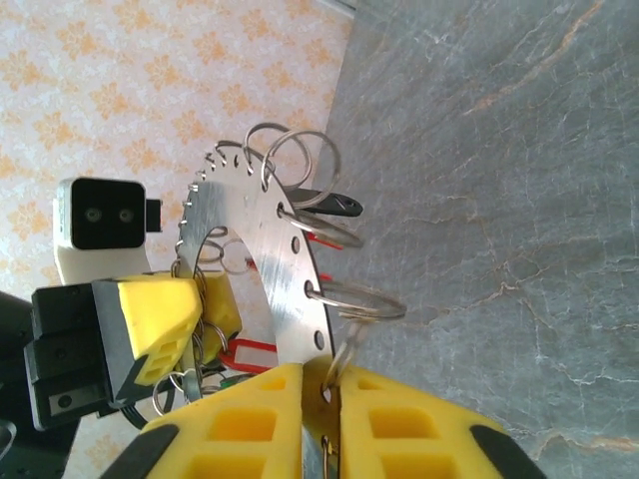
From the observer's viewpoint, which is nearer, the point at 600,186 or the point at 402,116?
the point at 600,186

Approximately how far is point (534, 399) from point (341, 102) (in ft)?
1.74

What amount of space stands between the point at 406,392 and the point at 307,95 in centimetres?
72.5

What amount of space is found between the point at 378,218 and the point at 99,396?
32.5cm

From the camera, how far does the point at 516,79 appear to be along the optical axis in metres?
0.31

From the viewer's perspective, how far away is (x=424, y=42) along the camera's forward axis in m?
0.45

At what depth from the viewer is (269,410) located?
70 mm

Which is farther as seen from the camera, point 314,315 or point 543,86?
point 543,86

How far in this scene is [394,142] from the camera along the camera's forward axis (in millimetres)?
456

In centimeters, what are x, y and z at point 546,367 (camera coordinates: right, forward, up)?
(13.3, 23.1, -7.9)

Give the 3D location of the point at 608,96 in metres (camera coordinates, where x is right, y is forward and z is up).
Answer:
(0.174, 0.235, 0.085)

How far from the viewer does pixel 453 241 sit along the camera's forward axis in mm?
330

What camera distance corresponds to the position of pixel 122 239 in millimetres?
232

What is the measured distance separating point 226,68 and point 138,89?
0.492ft

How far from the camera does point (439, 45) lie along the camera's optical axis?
0.42 meters

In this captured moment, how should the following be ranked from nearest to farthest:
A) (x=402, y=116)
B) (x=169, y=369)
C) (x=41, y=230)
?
(x=169, y=369) < (x=402, y=116) < (x=41, y=230)

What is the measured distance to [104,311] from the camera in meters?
0.18
